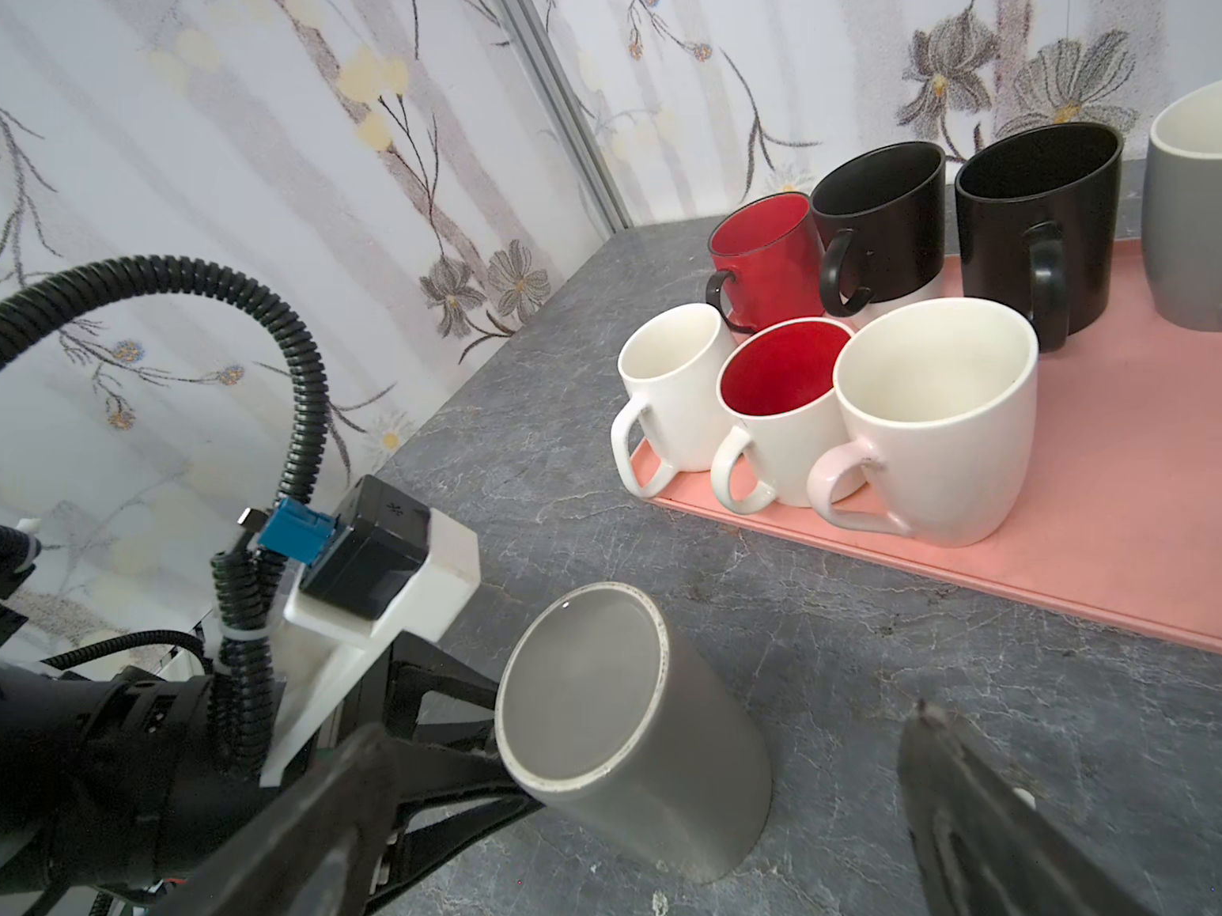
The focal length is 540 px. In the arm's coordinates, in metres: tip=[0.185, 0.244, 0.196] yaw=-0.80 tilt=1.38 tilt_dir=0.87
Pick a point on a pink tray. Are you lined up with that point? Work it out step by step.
Pink tray: at (1196, 521)
Spot straight below the gripper: below the image
Error right in the image: about 0.191 m
Error up in the image: about 0.126 m
Image right, in the arm's axes = (cos(yaw), sin(yaw)) = (cos(-0.80), sin(-0.80)) = (0.697, -0.717)
Image up, in the arm's axes = (-sin(yaw), cos(yaw)) = (0.717, 0.697)
Move = error right * image right + error up * image up = 0.191 * (0.697, -0.717) + 0.126 * (0.717, 0.697) = (0.223, -0.049) m
Goal = tip + move = (0.185, 0.244) + (0.223, -0.049) = (0.408, 0.195) m
Length of the move = sqrt(0.223^2 + (-0.049)^2) = 0.228 m
Lined up (within 0.02 m)? 0.228 >= 0.02, so no
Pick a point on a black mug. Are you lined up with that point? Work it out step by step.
Black mug: at (1032, 165)
Spot straight below the gripper: below the image
Error right in the image: about 0.230 m
Error up in the image: about 0.326 m
Image right, in the arm's axes = (cos(yaw), sin(yaw)) = (cos(-0.80), sin(-0.80)) = (0.697, -0.717)
Image up, in the arm's axes = (-sin(yaw), cos(yaw)) = (0.717, 0.697)
Move = error right * image right + error up * image up = 0.230 * (0.697, -0.717) + 0.326 * (0.717, 0.697) = (0.394, 0.062) m
Goal = tip + move = (0.185, 0.244) + (0.394, 0.062) = (0.579, 0.306) m
Length of the move = sqrt(0.394^2 + 0.062^2) = 0.399 m
Lined up (within 0.02 m)? 0.399 >= 0.02, so no
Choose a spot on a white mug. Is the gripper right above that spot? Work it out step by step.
White mug: at (679, 416)
Spot straight below the gripper: below the image
Error right in the image: about -0.026 m
Error up in the image: about 0.256 m
Image right, in the arm's axes = (cos(yaw), sin(yaw)) = (cos(-0.80), sin(-0.80)) = (0.697, -0.717)
Image up, in the arm's axes = (-sin(yaw), cos(yaw)) = (0.717, 0.697)
Move = error right * image right + error up * image up = -0.026 * (0.697, -0.717) + 0.256 * (0.717, 0.697) = (0.165, 0.197) m
Goal = tip + move = (0.185, 0.244) + (0.165, 0.197) = (0.350, 0.441) m
Length of the move = sqrt(0.165^2 + 0.197^2) = 0.257 m
Lined up (within 0.02 m)? 0.257 >= 0.02, so no
